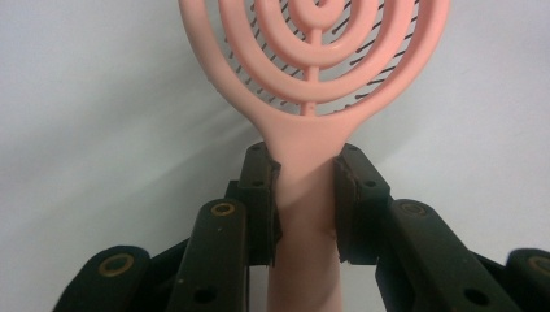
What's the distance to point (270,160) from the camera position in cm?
8 cm

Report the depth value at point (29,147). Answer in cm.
13 cm

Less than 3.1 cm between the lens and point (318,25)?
nope

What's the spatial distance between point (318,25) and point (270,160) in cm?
4 cm

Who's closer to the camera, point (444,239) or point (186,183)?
point (444,239)

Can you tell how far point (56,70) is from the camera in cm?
14 cm

